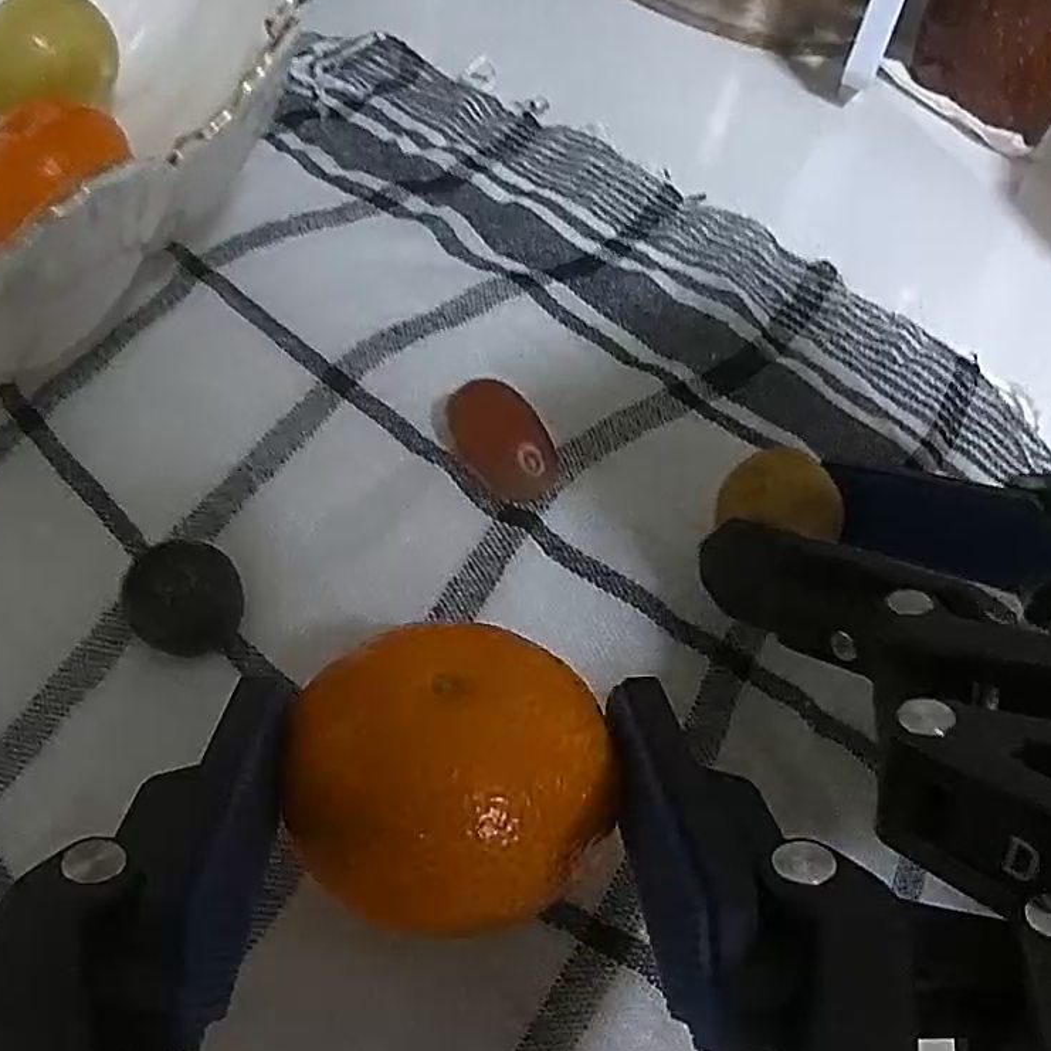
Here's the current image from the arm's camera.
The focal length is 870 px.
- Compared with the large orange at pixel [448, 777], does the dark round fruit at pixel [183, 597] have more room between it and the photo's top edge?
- no
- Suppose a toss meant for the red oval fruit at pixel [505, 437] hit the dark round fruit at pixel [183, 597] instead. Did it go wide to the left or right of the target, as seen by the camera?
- left
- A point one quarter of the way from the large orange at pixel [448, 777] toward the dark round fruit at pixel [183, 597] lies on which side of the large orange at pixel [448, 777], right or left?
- left
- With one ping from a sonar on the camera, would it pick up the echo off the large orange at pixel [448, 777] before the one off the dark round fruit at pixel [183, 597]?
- yes
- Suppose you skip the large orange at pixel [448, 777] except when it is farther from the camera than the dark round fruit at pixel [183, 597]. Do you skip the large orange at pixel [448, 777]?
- yes
